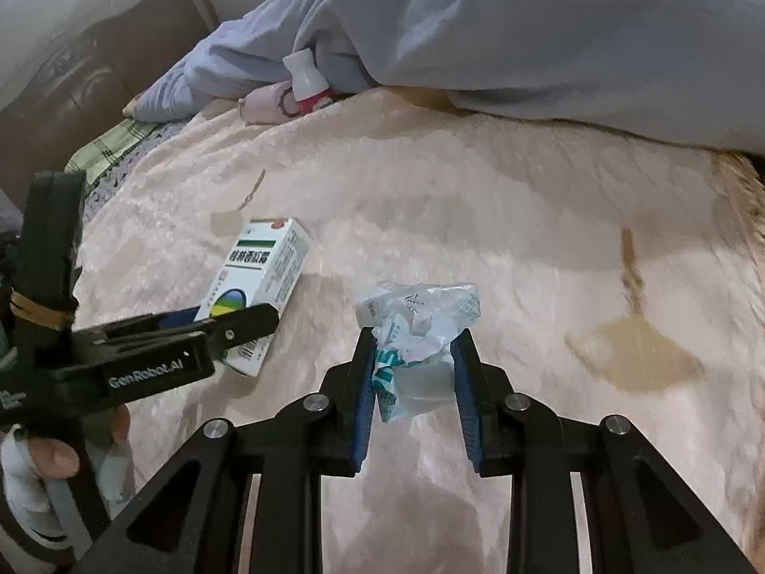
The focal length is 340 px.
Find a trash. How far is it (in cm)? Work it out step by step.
Pixel: (416, 323)
Opposite edges: (412, 285), (441, 407)
Size in the image = √((441 − 412)² + (407 − 285)²) = 125 px
Real size ≈ 4.4 cm
Depth = focal length × real size ÷ size in the image = 340 × 4.4 ÷ 125 = 12.0 cm
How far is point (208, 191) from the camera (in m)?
0.38
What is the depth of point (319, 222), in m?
0.28
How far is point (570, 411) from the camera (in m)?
0.12
